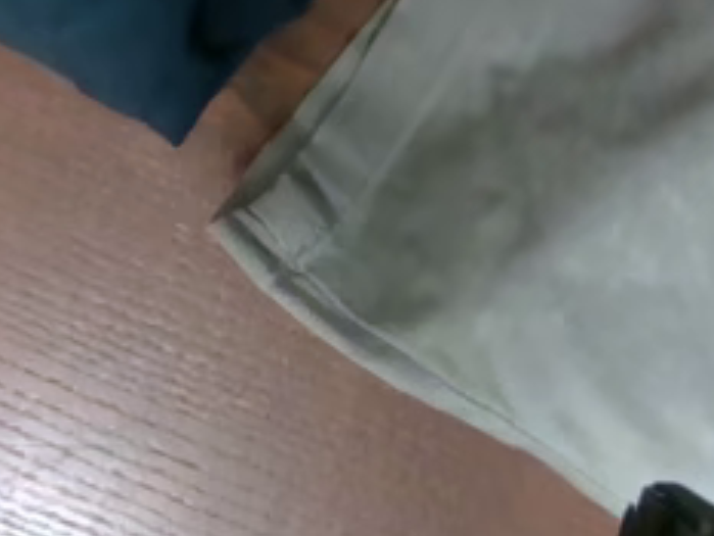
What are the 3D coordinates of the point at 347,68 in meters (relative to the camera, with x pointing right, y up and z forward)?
(-0.003, 0.049, 0.244)

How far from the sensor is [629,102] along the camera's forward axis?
0.253 meters

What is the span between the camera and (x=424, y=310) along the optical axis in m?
0.249

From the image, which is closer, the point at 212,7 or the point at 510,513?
the point at 212,7

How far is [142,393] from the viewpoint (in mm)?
242

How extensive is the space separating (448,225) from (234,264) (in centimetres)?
5.4

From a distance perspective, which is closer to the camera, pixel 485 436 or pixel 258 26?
pixel 258 26

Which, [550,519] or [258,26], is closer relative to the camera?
[258,26]

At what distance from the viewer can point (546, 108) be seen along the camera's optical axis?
0.250 metres

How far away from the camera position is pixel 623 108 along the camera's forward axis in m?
0.253

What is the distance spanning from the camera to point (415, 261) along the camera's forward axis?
9.78 inches

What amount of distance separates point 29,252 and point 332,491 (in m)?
0.094

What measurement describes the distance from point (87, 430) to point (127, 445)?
0.010 m

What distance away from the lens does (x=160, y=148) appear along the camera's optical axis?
23.9cm

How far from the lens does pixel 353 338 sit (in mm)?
247

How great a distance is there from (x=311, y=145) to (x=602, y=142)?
0.239 ft

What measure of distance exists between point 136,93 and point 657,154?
131 mm

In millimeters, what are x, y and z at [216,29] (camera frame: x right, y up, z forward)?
(-29, 48, 197)

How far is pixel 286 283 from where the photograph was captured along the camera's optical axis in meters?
0.245

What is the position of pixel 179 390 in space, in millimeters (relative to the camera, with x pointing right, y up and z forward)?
(-44, -30, 243)
